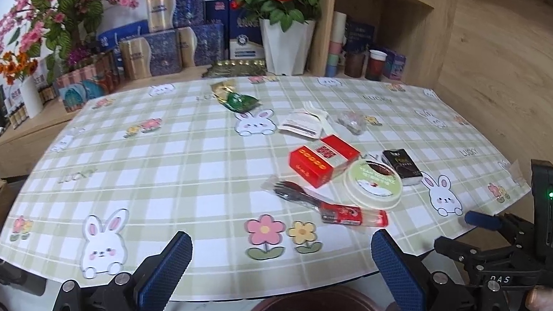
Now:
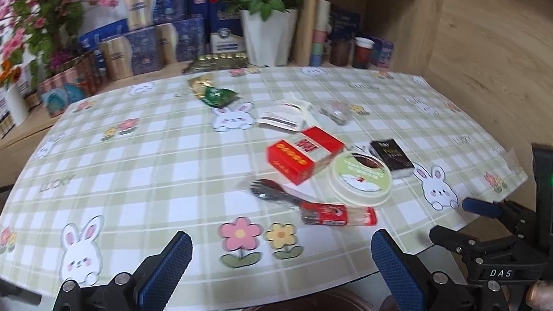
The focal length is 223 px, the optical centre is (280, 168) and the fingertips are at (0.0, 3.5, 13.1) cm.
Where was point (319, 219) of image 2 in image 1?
[337, 218]
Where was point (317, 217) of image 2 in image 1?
[335, 216]
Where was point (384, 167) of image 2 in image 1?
[396, 175]
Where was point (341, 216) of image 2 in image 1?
[357, 217]
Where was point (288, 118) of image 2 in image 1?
[308, 126]
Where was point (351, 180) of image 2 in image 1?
[366, 185]
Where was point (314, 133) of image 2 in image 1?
[332, 141]
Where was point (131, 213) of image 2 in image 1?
[157, 208]
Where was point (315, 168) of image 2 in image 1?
[333, 173]
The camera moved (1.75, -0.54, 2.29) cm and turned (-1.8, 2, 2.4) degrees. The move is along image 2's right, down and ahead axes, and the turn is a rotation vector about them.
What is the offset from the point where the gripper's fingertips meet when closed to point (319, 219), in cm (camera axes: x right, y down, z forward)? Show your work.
Match in image 1: (337, 218)
Lens distortion: too large to triangulate
Depth by eye ≈ 21.1 cm
Right of the camera ≈ 3.9 cm
Down from the camera ≈ 5.0 cm
Offset = (right, down, depth) - fingertips = (3.9, 5.0, 21.1) - (0.0, 3.5, 13.1) = (3.9, 1.5, 8.0) cm
Is that point where the fingertips would close? no
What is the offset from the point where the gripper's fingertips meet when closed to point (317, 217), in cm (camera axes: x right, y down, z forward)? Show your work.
Match in image 1: (335, 216)
Lens distortion: too large to triangulate
Depth by eye ≈ 21.2 cm
Right of the camera ≈ 3.7 cm
Down from the camera ≈ 4.8 cm
Offset = (right, down, depth) - fingertips = (3.7, 4.8, 21.2) - (0.0, 3.5, 13.1) = (3.7, 1.3, 8.1) cm
Is that point where the fingertips would close? no
